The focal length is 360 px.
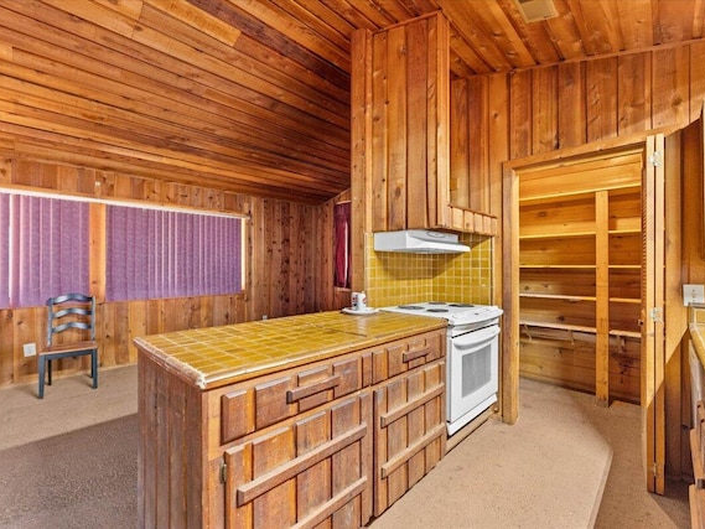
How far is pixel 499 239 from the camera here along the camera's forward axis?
112 inches

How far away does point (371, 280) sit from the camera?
2.59m

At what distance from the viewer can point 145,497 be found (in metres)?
1.48

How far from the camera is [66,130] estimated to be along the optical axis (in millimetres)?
3232

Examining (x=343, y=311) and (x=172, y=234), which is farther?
(x=172, y=234)

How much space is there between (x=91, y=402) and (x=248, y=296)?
2.46 meters

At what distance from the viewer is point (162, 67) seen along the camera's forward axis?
2700 millimetres

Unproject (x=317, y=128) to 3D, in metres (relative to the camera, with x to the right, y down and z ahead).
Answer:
(-0.37, -1.47, 3.89)

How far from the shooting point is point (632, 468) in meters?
2.16

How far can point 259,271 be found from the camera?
5.63 meters

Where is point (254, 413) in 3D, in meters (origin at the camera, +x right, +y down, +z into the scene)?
(-0.33, 0.51, 1.24)

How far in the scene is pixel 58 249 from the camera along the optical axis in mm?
3889

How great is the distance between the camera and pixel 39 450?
8.03 ft

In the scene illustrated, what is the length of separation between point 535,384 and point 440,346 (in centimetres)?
219

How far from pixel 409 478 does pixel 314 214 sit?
490 centimetres

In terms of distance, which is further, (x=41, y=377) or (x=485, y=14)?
(x=41, y=377)

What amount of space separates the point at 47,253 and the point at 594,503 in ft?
16.5

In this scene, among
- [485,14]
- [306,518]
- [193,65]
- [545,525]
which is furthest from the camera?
[193,65]

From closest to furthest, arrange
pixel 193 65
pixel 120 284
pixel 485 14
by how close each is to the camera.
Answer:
pixel 485 14, pixel 193 65, pixel 120 284

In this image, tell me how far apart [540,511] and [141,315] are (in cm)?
446

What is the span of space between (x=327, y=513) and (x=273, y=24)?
287cm

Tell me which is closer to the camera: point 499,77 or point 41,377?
point 499,77

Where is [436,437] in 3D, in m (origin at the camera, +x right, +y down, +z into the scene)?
(0.51, 1.05, 2.15)
